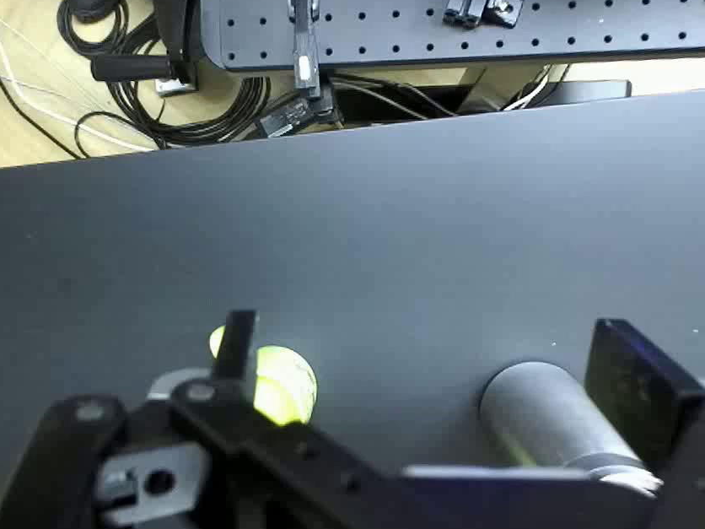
### What's the z-distance of the point at x=264, y=301 from the camera? Tell me briefly.
Approximately 594 mm.

### Depth to the point at x=624, y=281, please. Tell me briefly.
572 mm.

### Which of these two is further from the camera: the point at x=183, y=423, the point at x=220, y=152? Answer in a sentence.
The point at x=220, y=152 is deeper.

### Could you tell me how far apart the point at x=264, y=301 and the point at x=183, y=423 really are? Tell me briefly.
489 mm or so.

### Range to the point at x=21, y=229? Tell me briefly.
Close to 603 mm.

### Distance of the point at x=573, y=327 from the lens? Tell me briefly.
Approximately 578 mm.

### What is the depth value of the point at x=552, y=351? Tell me briefly.
Close to 581 mm.

